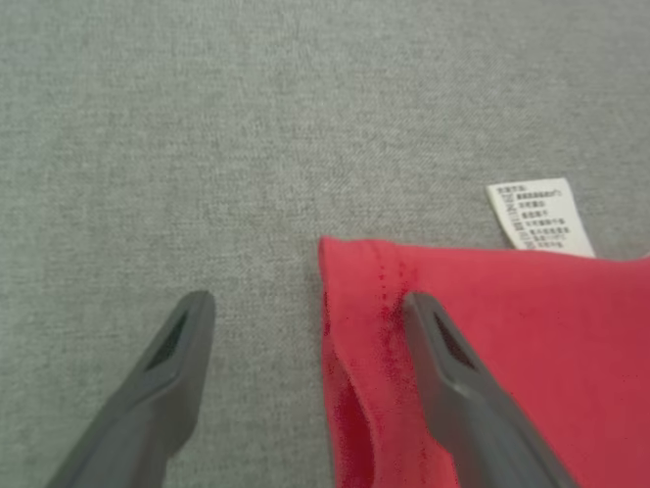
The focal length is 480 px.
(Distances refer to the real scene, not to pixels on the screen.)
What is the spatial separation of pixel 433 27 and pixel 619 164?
0.075 meters

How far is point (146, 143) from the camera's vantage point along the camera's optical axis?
4.80 inches

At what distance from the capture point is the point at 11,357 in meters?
0.092

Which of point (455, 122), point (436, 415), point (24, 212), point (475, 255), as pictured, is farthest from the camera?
point (455, 122)

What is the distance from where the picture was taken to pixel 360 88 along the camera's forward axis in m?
0.147

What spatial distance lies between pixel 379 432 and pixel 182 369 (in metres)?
0.047

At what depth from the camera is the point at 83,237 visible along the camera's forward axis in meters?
0.107

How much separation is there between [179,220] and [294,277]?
3.1 centimetres

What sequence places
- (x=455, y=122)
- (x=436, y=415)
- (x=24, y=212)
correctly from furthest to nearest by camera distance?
(x=455, y=122) → (x=24, y=212) → (x=436, y=415)

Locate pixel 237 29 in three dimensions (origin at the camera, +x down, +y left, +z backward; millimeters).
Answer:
(-65, 27, -149)

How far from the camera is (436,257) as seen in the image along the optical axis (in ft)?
0.405

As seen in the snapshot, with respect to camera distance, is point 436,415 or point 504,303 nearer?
point 436,415

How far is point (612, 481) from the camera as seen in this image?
0.110m

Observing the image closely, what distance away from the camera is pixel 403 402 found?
104 mm

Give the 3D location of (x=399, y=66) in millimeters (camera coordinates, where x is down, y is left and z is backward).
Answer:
(-56, -24, -156)

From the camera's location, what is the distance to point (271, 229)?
118 mm

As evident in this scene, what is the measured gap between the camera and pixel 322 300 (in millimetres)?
113

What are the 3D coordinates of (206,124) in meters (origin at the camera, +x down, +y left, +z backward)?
(-0.032, 0.032, -0.128)

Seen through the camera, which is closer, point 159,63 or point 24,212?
point 24,212

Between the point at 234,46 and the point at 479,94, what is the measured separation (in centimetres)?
7.8

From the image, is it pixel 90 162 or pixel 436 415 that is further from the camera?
pixel 90 162

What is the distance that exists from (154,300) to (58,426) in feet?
0.107

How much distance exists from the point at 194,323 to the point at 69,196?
5.0 centimetres
